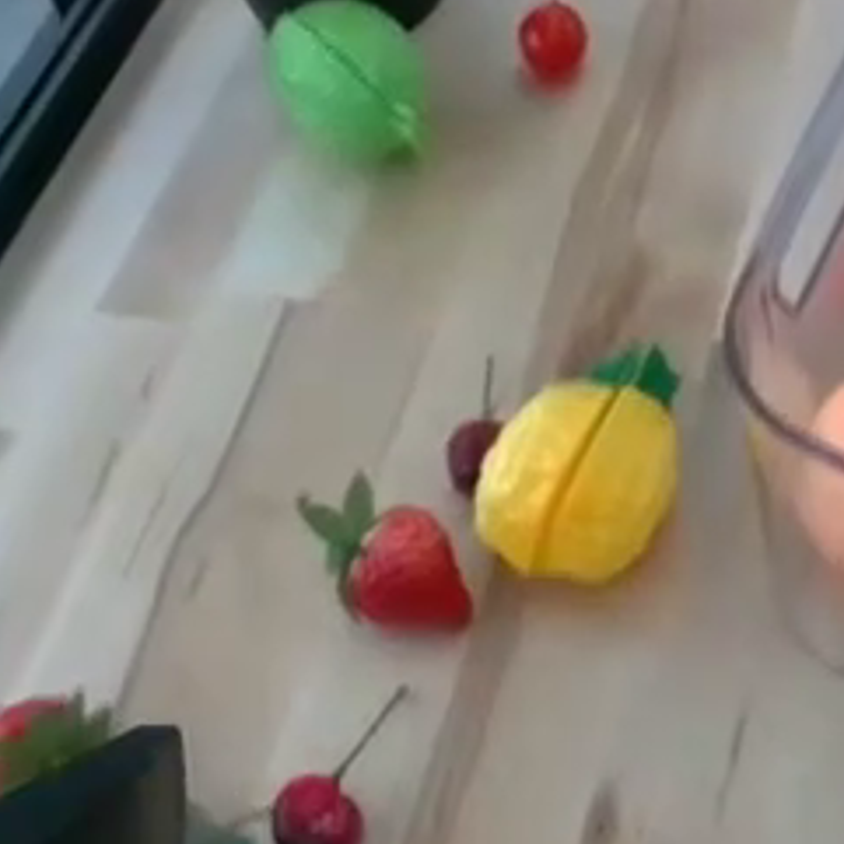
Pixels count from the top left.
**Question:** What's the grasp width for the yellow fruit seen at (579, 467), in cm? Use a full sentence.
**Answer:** To fit around the yellow fruit seen at (579, 467), the fingers should spread 4.8 cm.

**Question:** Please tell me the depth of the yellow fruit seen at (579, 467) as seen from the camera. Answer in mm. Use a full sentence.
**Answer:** From where the picture was taken, the yellow fruit seen at (579, 467) is about 284 mm away.

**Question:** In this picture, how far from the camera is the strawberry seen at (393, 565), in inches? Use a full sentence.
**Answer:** Measured from the camera, the strawberry seen at (393, 565) is 11.8 in away.

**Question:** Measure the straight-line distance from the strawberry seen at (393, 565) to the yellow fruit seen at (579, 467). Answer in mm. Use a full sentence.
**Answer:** In the real scene, the strawberry seen at (393, 565) and the yellow fruit seen at (579, 467) are separated by 55 mm, point to point.

